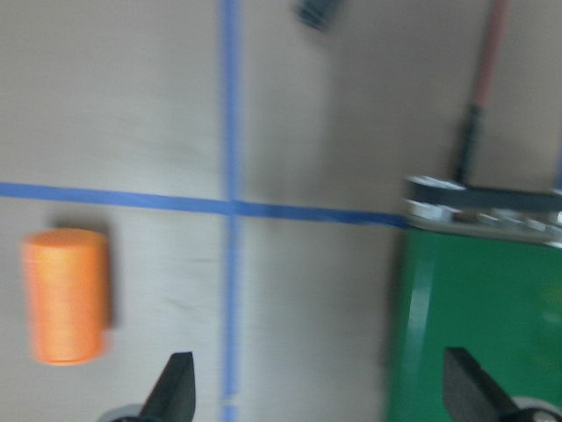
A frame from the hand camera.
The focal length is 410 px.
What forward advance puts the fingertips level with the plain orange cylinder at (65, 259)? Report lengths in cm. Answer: Close to 9.8 centimetres.
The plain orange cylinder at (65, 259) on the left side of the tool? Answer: yes
